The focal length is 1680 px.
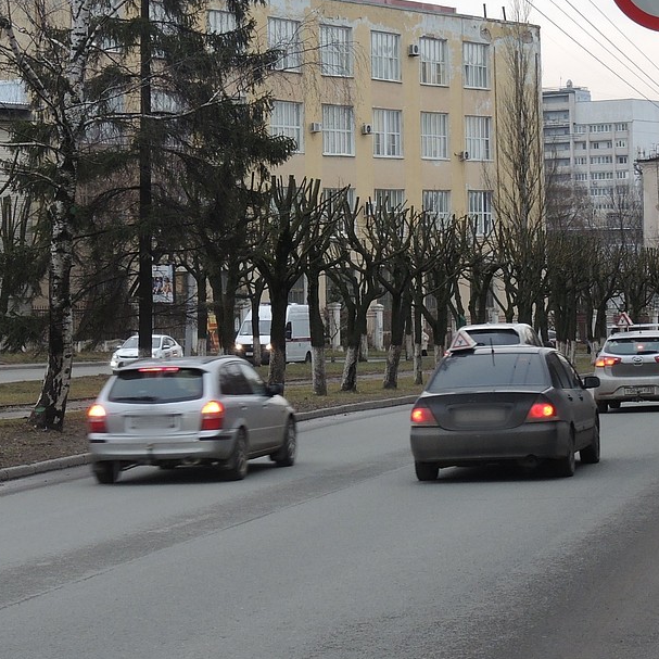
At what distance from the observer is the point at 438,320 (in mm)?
53425

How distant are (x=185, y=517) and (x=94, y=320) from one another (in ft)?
68.3

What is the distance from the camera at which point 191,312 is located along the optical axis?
40238mm

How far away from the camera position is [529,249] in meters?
60.7

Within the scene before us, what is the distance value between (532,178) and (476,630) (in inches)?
2627

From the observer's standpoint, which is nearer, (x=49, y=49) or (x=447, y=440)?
(x=447, y=440)

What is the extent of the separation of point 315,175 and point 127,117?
5369 centimetres

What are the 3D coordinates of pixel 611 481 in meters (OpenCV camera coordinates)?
(2.99, 1.61, 17.89)

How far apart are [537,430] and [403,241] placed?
96.6 ft

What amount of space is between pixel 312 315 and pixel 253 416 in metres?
20.1

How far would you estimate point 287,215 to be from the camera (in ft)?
117

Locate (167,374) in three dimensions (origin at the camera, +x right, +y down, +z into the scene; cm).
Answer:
(-188, 51, 1953)

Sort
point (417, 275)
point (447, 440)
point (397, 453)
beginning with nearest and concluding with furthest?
point (447, 440) < point (397, 453) < point (417, 275)

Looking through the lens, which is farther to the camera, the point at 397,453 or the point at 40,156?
the point at 40,156

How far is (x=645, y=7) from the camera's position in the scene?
27.0 ft

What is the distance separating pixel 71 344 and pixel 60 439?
2441mm

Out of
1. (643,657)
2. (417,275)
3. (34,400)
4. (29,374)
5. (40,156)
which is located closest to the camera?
(643,657)

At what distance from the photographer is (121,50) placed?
2992cm

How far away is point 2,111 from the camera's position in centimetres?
6150

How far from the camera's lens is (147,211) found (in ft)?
99.3

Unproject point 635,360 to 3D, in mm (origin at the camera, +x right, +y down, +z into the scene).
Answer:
(5860, 600, 32123)

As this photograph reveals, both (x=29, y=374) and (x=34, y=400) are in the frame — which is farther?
(x=29, y=374)

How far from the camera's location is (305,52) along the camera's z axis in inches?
1086
